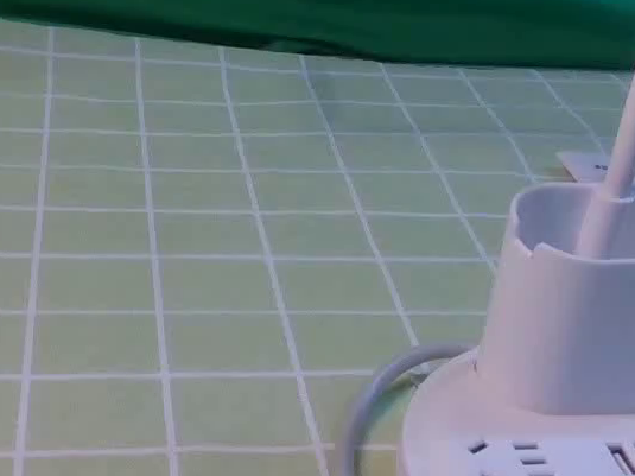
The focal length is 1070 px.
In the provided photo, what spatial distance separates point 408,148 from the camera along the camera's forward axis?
1.796 ft

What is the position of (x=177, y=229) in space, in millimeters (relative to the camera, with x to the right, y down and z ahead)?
(-61, -4, 461)

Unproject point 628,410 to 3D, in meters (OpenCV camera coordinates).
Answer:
(0.095, 0.053, 0.333)

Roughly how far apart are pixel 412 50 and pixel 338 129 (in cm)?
11.0

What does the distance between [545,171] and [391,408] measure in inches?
8.37

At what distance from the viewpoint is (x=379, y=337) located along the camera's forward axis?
40.9 centimetres

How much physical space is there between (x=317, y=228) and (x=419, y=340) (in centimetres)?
8.6

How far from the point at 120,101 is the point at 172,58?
0.062 metres

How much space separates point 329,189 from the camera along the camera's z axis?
0.503 metres

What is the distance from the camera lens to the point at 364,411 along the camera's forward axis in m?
0.365

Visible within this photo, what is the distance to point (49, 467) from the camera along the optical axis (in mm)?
331

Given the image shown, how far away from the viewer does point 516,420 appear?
325 millimetres

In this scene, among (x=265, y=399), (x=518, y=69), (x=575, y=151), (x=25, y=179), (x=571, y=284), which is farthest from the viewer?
(x=518, y=69)

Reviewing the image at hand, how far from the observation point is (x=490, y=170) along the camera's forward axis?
0.536 metres

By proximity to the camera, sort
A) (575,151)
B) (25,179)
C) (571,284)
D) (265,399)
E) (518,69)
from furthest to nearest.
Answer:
1. (518,69)
2. (575,151)
3. (25,179)
4. (265,399)
5. (571,284)

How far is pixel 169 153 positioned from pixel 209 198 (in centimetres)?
4.7

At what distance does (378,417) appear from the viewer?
1.203 ft

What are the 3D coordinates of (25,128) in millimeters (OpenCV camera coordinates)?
(-144, -54, 524)

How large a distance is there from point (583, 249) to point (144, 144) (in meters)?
0.257

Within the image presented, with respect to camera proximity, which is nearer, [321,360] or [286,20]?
[321,360]

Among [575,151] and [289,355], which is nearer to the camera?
[289,355]

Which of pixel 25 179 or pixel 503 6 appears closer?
pixel 25 179

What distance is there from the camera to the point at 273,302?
1.384ft
